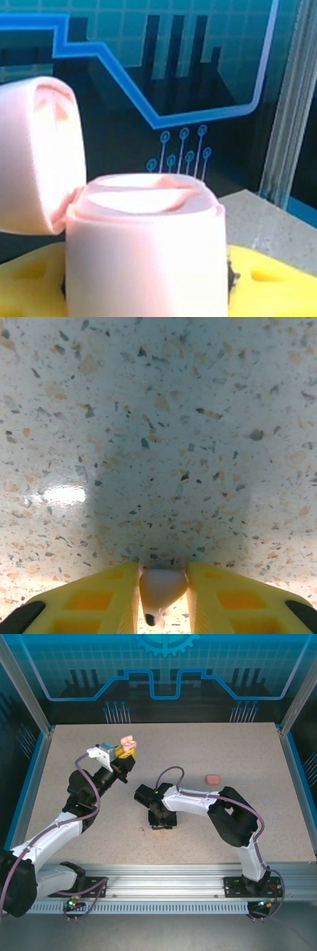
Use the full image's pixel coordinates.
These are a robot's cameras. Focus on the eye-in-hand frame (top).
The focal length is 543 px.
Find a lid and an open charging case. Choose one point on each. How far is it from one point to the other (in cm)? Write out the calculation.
Lid: pixel (11, 155), depth ≈ 7.4 cm
Open charging case: pixel (145, 291), depth ≈ 6.3 cm
Offset across the image ≈ 2.3 cm
Depth offset = 7.4 - 6.3 = 1.1 cm
Distance = √(offset across the image² + depth offset²) = √(2.3² + 1.1²) = 2.5 cm
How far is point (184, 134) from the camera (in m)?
0.779
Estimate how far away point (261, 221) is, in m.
0.815
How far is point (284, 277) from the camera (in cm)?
7.9
